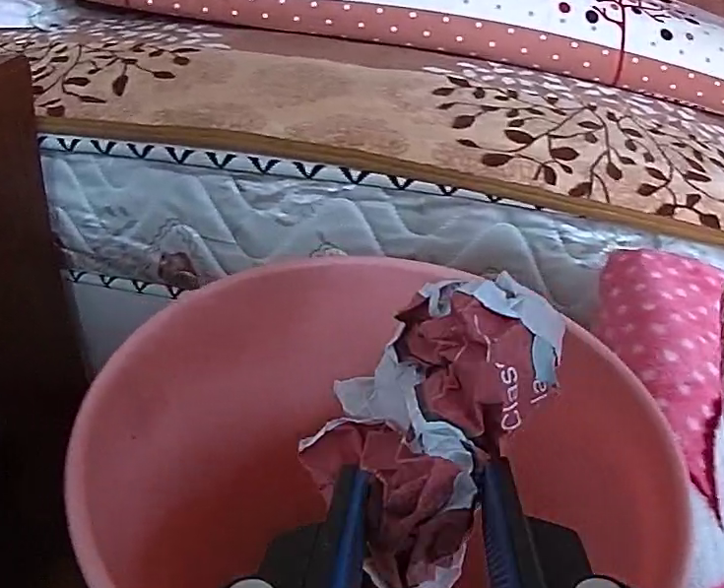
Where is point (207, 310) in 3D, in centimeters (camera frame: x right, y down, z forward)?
(-6.7, 0.7, 25.6)

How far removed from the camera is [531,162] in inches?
19.44

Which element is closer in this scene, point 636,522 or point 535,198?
point 636,522

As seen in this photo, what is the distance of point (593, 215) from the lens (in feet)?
1.62

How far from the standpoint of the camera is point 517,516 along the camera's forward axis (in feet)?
0.31

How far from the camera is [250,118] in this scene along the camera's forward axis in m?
0.51

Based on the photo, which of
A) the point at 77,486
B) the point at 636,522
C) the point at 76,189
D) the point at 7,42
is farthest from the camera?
the point at 7,42

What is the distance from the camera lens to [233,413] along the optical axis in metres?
0.28

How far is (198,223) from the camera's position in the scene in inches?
22.32

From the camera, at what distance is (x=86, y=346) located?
2.204 feet

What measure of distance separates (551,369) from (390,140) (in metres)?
0.40

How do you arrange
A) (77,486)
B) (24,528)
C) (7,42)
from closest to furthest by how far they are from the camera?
(77,486), (24,528), (7,42)

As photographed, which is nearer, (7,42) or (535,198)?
(535,198)

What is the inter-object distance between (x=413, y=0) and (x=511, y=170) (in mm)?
290

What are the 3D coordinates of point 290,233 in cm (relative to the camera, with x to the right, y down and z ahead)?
(-6.7, -5.6, 56.1)

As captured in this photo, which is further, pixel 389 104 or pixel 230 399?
pixel 389 104

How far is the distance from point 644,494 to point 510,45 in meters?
0.58

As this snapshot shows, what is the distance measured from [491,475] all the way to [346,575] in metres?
0.04

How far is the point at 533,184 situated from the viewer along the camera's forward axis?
0.49 metres

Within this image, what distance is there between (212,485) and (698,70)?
2.293ft

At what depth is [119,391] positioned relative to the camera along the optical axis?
21.2 cm

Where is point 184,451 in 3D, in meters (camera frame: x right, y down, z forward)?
(-0.080, 0.069, 0.257)

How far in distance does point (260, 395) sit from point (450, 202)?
29.6 centimetres
